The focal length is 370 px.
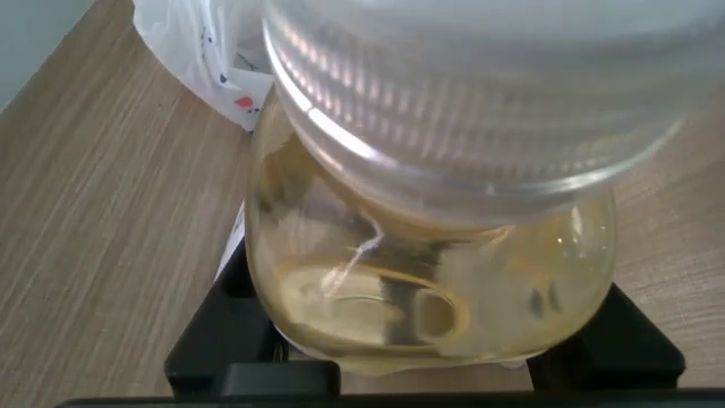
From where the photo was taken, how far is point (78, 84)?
9.58 inches

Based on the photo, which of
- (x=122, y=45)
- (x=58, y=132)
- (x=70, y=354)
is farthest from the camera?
(x=122, y=45)

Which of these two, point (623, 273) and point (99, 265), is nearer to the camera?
point (99, 265)

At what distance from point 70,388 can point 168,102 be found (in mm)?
187

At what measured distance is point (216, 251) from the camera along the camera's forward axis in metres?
0.237

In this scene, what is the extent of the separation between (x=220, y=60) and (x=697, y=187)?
366 mm

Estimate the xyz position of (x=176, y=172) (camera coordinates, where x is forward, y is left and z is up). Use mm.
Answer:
(248, 124, 20)

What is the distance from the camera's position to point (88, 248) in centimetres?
20.4

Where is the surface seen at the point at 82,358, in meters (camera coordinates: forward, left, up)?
(0.181, 0.138, -0.077)

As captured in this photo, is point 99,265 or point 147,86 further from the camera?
point 147,86

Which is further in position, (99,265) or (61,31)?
(61,31)

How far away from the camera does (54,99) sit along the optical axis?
9.14 inches

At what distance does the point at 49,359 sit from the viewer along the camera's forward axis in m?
0.175

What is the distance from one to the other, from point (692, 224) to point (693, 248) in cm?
1.9

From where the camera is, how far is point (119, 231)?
21.5cm

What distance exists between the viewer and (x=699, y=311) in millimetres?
256

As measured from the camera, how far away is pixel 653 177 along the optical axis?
0.309 m

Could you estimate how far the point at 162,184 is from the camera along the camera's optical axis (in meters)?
0.240

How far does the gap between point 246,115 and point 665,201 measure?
338 millimetres

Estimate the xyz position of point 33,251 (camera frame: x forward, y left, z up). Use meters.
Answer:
(0.191, 0.171, -0.025)

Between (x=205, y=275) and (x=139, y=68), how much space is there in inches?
6.50

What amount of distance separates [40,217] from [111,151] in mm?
55

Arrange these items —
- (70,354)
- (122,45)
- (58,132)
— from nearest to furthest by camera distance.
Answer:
(70,354)
(58,132)
(122,45)
